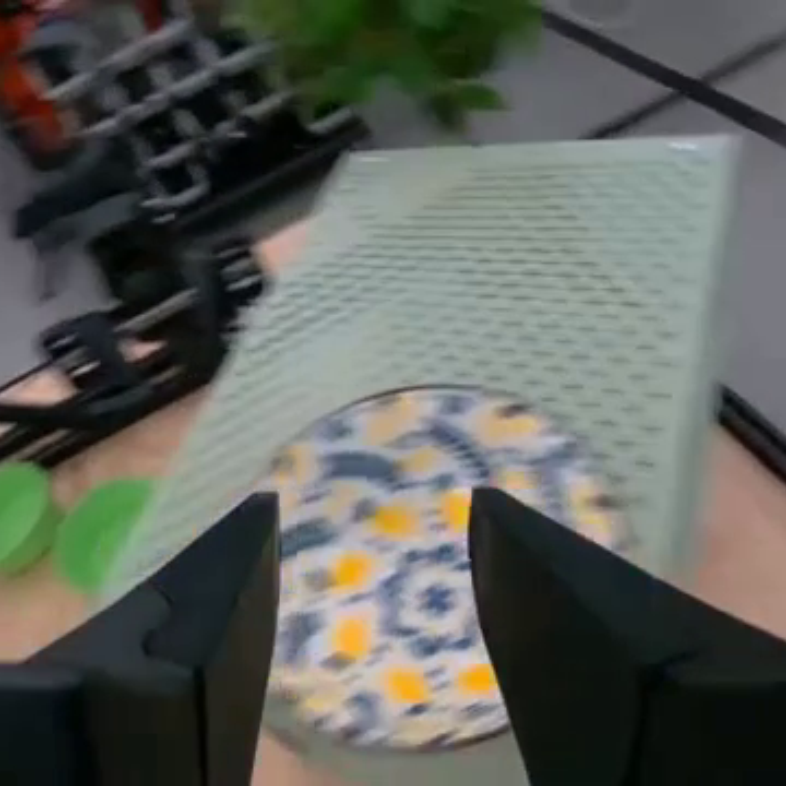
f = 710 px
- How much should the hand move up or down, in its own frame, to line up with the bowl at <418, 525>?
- 8.3 centimetres down
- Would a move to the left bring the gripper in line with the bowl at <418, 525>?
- no
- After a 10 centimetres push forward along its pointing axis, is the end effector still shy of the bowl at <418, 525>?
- yes
